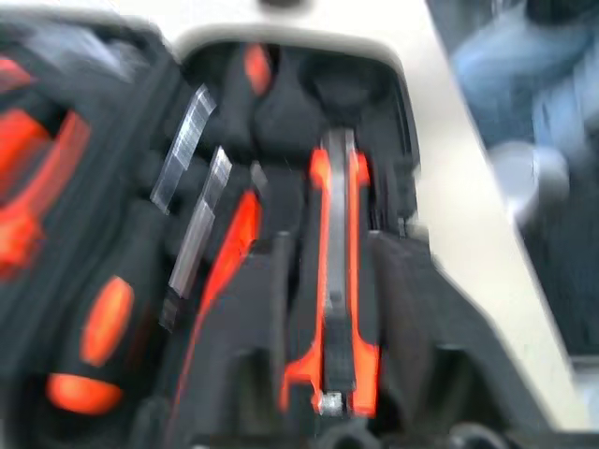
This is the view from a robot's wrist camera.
What width must the gripper clear to close on the black-orange handled screwdriver seen at 115,318 in cm? Answer in JSON.
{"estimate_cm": 3.0}
Whats the length of the black-orange handled screwdriver seen at 115,318
Report lengths in cm. Answer in JSON.
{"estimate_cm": 7.9}
